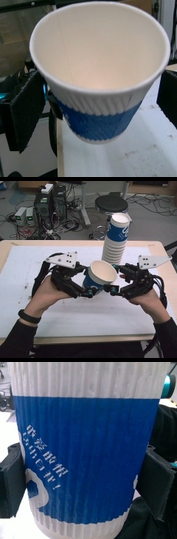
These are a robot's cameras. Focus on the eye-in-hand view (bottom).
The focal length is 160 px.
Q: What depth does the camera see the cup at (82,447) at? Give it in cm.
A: Approx. 6 centimeters
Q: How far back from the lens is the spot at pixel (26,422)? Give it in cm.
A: Approx. 7 centimeters
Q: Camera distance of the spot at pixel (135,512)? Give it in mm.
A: Approx. 376 millimeters
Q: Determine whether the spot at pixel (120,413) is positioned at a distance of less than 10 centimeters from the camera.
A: Yes
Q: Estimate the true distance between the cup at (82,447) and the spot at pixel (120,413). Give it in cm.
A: Approx. 2 centimeters
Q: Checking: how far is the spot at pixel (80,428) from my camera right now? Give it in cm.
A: Approx. 6 centimeters
